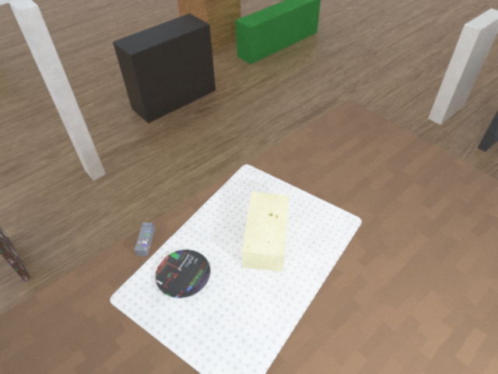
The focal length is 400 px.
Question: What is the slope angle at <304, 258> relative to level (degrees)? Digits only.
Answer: 0

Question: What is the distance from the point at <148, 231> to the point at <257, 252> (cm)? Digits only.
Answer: 33.9

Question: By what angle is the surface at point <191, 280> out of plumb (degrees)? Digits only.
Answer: 90

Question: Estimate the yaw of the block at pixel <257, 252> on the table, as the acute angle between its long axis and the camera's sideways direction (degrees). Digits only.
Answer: 83

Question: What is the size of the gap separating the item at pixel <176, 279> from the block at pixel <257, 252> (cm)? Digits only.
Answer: 8.7

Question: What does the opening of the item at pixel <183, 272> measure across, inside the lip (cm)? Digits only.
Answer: 14.3

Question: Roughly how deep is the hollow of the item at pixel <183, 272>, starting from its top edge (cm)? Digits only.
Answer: 0.9

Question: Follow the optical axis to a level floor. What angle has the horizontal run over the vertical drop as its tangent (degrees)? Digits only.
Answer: 43

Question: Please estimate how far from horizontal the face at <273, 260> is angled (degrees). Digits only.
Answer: 90

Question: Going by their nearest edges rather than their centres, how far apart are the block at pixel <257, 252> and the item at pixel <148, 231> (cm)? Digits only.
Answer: 27.3

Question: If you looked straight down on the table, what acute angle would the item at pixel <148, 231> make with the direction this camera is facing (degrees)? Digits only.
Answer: 5

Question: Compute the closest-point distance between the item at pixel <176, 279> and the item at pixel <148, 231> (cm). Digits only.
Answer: 5.0

